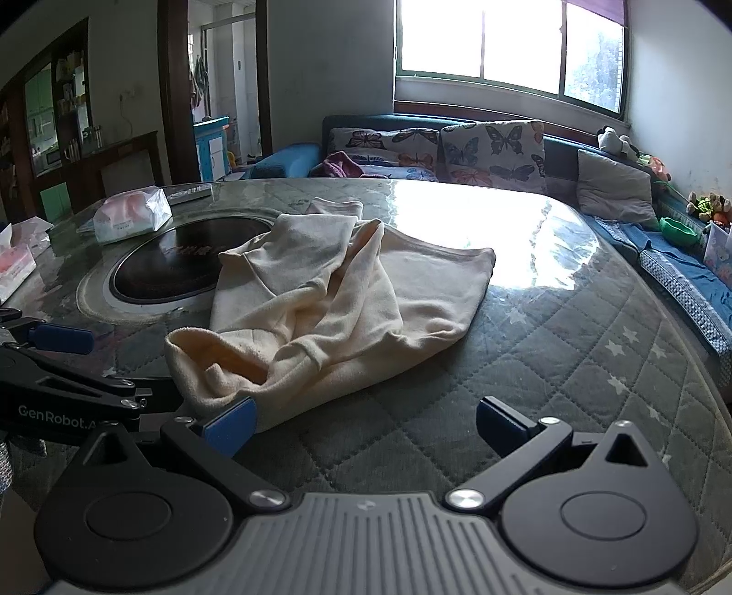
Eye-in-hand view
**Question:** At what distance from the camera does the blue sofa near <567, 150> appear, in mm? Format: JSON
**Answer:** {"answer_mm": 1601}

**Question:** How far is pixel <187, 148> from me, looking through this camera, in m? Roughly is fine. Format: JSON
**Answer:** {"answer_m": 2.08}

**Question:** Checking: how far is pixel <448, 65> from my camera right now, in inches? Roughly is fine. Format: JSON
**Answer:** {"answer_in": 81}

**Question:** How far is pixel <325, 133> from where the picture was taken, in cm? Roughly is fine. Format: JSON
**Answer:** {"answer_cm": 176}

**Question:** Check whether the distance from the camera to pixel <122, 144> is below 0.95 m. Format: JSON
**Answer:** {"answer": false}

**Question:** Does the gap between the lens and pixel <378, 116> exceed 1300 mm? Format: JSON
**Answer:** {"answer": true}

